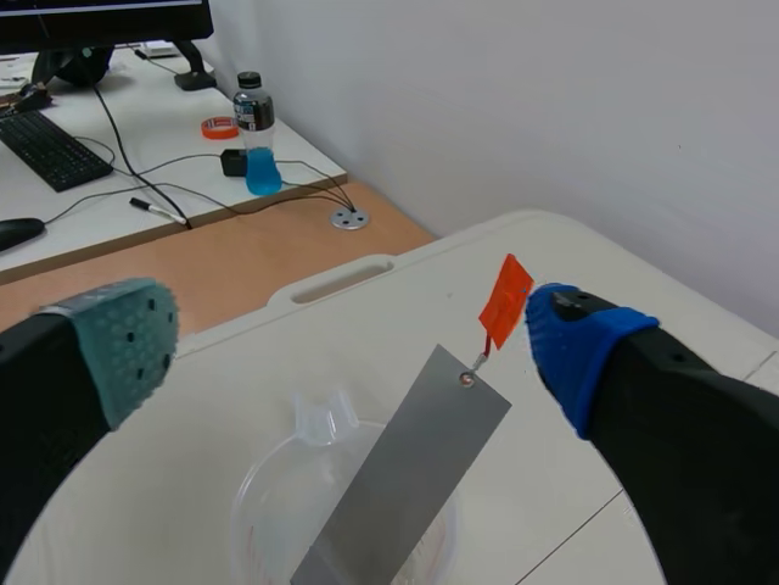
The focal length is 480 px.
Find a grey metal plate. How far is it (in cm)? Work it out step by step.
Pixel: (408, 468)
Endpoints: (363, 463), (438, 511)
Size in pixels = √((438 - 363)² + (511 - 463)²) = 89 px
Actual size ≈ 4.2 cm
Distance from the camera = focal length · actual size / size in pixels = 480 · 4.2 / 89 = 22.7 cm
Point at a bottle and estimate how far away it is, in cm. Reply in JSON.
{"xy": [253, 135], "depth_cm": 88.1}
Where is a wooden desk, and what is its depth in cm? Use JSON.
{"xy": [184, 261], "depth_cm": 79.7}
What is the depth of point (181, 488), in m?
0.288
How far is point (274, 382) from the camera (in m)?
0.351
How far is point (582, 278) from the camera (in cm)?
46.0
